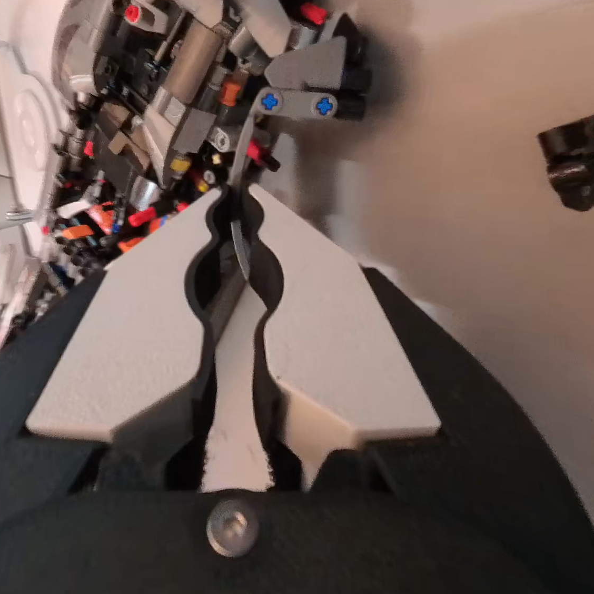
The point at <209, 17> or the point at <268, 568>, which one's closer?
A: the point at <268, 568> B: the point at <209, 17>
A
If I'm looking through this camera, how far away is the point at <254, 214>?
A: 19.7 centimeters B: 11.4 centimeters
B
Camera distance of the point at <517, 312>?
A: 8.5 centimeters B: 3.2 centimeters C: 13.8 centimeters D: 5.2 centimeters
C
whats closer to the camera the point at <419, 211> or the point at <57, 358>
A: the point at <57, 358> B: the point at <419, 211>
A
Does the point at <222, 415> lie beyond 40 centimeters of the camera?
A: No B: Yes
A
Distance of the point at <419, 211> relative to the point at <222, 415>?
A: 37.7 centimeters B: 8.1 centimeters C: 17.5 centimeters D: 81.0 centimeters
C
